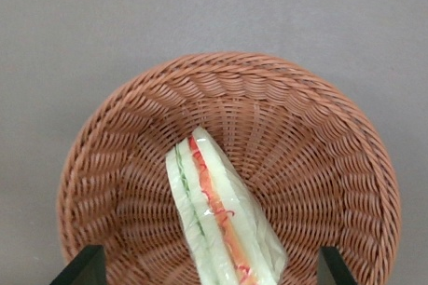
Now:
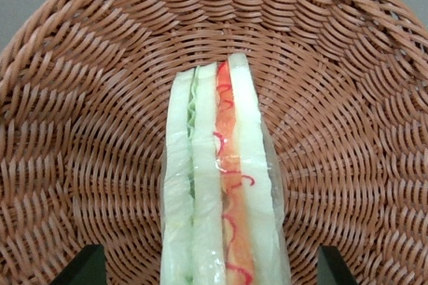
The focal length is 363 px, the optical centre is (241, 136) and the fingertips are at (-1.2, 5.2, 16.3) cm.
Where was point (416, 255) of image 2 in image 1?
[363, 245]
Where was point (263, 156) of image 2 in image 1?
[234, 194]
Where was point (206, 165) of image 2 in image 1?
[204, 213]
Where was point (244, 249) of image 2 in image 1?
[240, 255]
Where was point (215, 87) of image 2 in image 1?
[192, 156]
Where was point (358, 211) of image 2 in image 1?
[326, 217]
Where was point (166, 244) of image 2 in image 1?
[198, 267]
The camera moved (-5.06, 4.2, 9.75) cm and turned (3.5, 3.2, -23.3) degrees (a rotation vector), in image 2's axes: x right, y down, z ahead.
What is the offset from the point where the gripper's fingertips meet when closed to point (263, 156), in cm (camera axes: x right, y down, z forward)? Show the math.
In image 1: (234, 194)
Lens distortion: small
With the camera's turn undone = (234, 194) rotated by (-3.5, -3.2, 23.3) degrees = (187, 205)
Disparity in x = 187 - 263 = -76 px
Pixels from centre = 187 - 241 = -54 px
Depth = (focal length × move right - pixels from centre × move ahead) / disparity = (363 × (-5.06) - (-54) × 9.75) / (-76) = (-1836.78 - (-526.5)) / (-76) = -1310.28 / (-76) = 17.2 cm
Right of the camera = (x - centre x) × depth / focal length = (263 - 241) × 17.2 / 363 = 1.0 cm
Down from the camera = (y - centre y) × depth / focal length = (156 - 136) × 17.2 / 363 = 0.9 cm
From the fingertips = (right, down, depth) - fingertips = (1.0, 0.9, 17.2) - (-1.2, 5.2, 16.3) = (2.2, -4.3, 0.9) cm
Between the fingers? no
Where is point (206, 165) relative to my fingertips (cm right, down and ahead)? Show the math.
In image 1: (204, 213)
Lens distortion: small
With the camera's turn undone = (204, 213) rotated by (-3.5, -3.2, 23.3) degrees = (151, 211)
Disparity in x = 151 - 206 = -55 px
Pixels from centre = 151 - 241 = -90 px
Depth = (focal length × move right - pixels from centre × move ahead) / disparity = (363 × (-5.06) - (-90) × 9.75) / (-55) = (-1836.78 - (-877.5)) / (-55) = -959.28 / (-55) = 17.4 cm
Right of the camera = (x - centre x) × depth / focal length = (206 - 241) × 17.4 / 363 = -1.7 cm
Down from the camera = (y - centre y) × depth / focal length = (165 - 136) × 17.4 / 363 = 1.4 cm
From the fingertips = (right, down, depth) - fingertips = (-1.7, 1.4, 17.4) - (-1.2, 5.2, 16.3) = (-0.5, -3.8, 1.1) cm
Between the fingers? no
